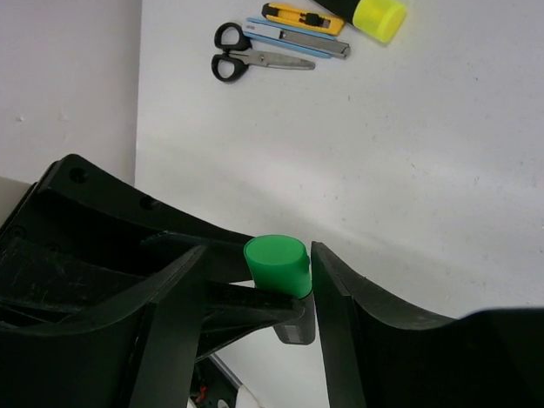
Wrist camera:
Along the camera's viewing axis, pixel [501, 383] is 1.2 inches out.
The camera is separated from pixel [202, 258] by 5.0 inches.
Pixel [208, 374] has a depth from the camera of 19.2 inches.
The Euclidean distance from pixel [202, 258] to pixel [164, 118] measures 18.0 inches.
The direct distance between pixel [208, 374] and pixel [305, 73] works out to 16.6 inches.
